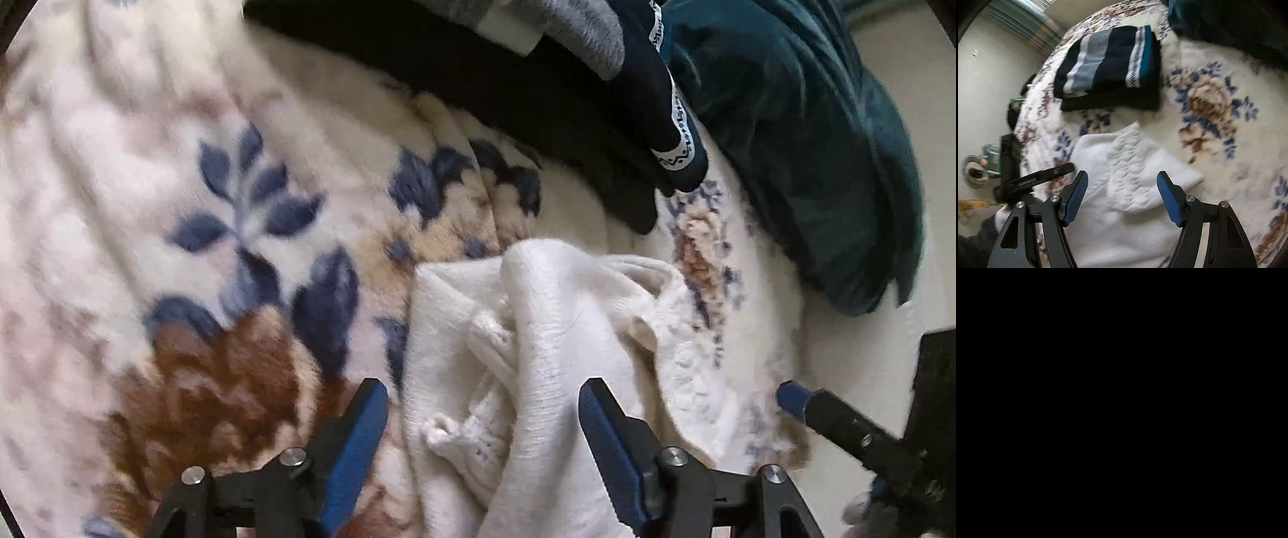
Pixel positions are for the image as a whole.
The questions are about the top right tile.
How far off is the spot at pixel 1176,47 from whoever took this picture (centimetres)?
approximately 21.2 centimetres
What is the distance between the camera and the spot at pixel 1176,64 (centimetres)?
approximately 20.5 centimetres
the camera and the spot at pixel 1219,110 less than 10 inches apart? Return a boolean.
true
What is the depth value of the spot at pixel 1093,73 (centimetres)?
approximately 23.6 centimetres
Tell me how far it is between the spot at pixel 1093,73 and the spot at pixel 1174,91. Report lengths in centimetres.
approximately 16.7 centimetres
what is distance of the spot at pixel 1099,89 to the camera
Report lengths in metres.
approximately 0.235 metres
